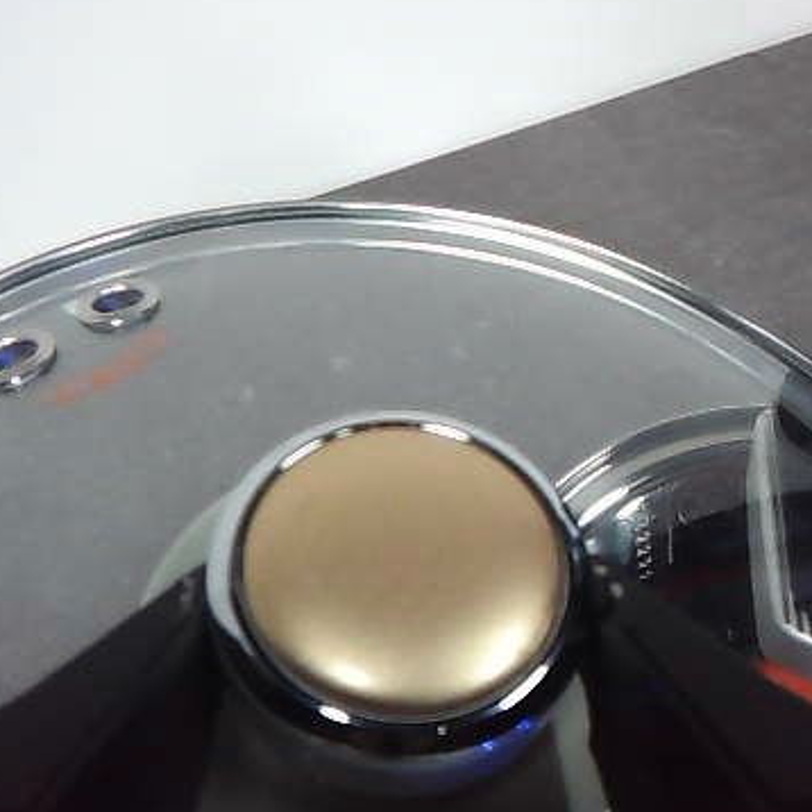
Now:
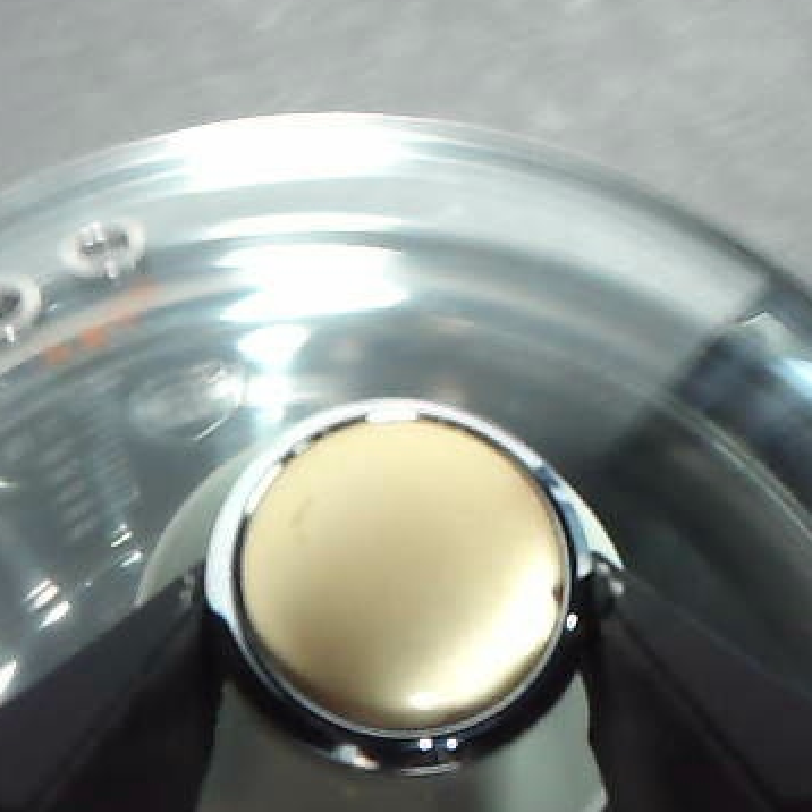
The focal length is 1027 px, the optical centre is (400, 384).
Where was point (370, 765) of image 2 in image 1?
moved
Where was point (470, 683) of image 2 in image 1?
moved
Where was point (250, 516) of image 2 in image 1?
moved
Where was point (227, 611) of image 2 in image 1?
moved
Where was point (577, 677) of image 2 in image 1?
moved
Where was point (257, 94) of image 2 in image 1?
hidden
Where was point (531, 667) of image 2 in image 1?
moved
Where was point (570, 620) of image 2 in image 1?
moved
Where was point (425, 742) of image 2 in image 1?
moved
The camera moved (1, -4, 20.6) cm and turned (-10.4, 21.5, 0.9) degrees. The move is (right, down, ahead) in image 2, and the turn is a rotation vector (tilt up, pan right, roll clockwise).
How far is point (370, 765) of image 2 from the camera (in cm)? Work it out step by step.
In image 1: it moved, so can't triangulate
Depth: about 10.8 cm
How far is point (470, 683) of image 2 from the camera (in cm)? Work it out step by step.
In image 1: it moved, so can't triangulate
Depth: about 10.8 cm
